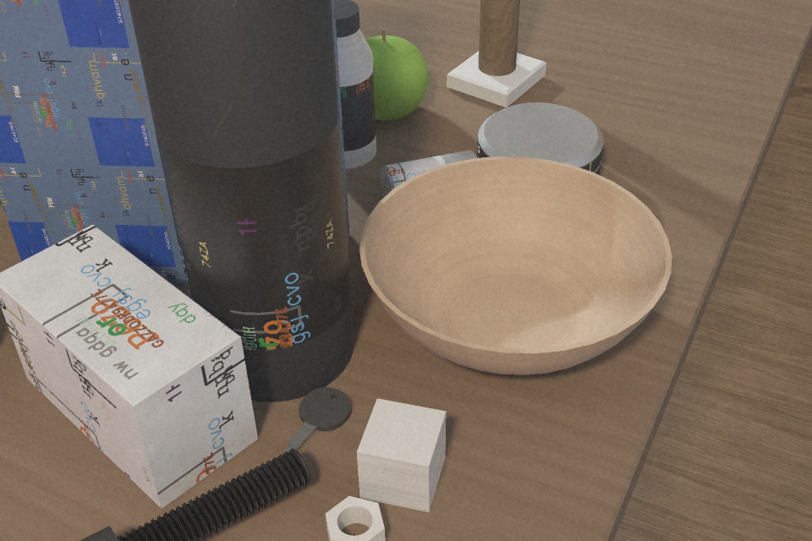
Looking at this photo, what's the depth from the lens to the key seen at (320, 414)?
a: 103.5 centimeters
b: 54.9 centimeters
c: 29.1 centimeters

b: 54.9 centimeters

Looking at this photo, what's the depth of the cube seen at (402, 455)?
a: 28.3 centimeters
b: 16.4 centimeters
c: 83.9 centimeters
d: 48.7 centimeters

d: 48.7 centimeters

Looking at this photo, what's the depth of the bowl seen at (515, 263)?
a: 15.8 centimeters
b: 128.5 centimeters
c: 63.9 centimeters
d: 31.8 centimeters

c: 63.9 centimeters

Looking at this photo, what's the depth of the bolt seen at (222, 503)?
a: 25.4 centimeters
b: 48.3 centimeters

b: 48.3 centimeters

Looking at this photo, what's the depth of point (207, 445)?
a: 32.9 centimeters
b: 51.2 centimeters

b: 51.2 centimeters

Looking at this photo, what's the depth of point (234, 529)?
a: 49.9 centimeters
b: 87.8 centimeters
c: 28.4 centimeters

a: 49.9 centimeters

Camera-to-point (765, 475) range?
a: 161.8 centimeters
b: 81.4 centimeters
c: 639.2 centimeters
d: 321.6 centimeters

a: 161.8 centimeters

